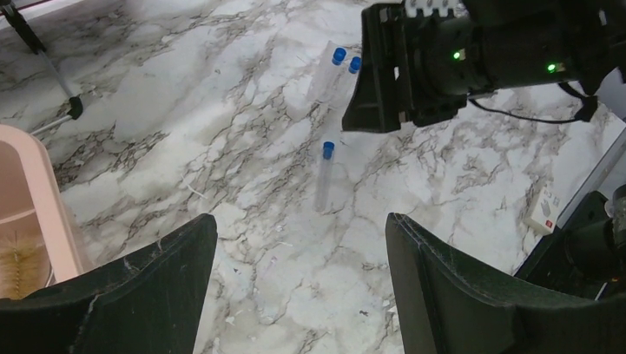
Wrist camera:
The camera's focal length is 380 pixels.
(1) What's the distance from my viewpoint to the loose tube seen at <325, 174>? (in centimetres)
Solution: It's 43.4cm away.
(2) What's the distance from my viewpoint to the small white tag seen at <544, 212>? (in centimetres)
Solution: It's 45.2cm away.
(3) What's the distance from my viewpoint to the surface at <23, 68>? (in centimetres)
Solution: It's 41.8cm away.
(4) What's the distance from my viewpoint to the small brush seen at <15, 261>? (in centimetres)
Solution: It's 33.8cm away.
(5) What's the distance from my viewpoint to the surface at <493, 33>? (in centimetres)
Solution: It's 22.9cm away.
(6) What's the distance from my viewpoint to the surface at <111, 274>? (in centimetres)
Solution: It's 8.6cm away.
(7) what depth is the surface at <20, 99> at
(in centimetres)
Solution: Depth: 40.3cm.
